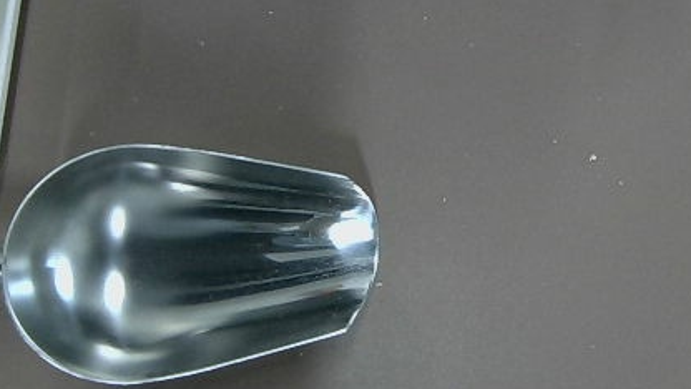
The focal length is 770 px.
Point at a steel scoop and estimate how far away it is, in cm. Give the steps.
Pixel: (191, 260)
Opposite edges: (147, 145), (147, 381)
Apparent size = 381 - 145 = 236 px
Physical size ≈ 9.8 cm
Distance from the camera = focal length × physical size / apparent size = 770 × 9.8 / 236 = 32.0 cm
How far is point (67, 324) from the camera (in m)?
0.314
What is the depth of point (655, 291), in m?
0.358
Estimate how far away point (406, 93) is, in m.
0.350
